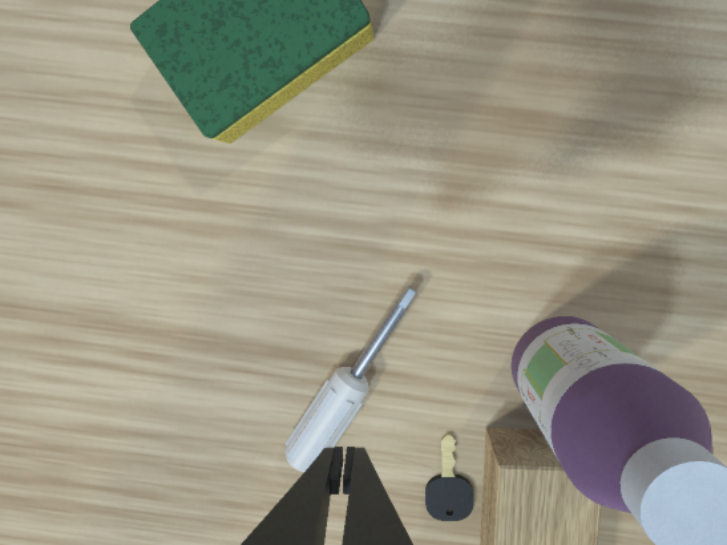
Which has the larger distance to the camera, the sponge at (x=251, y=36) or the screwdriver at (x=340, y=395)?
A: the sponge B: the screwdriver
B
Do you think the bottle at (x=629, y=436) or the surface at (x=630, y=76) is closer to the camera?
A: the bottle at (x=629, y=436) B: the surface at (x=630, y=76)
A
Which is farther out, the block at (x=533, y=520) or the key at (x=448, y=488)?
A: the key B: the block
A
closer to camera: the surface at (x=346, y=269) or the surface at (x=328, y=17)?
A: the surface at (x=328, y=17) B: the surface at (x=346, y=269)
A
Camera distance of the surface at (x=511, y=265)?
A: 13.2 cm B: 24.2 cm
B
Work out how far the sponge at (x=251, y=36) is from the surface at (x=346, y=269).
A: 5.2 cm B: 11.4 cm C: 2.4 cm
B
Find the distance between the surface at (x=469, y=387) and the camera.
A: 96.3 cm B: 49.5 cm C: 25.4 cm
C
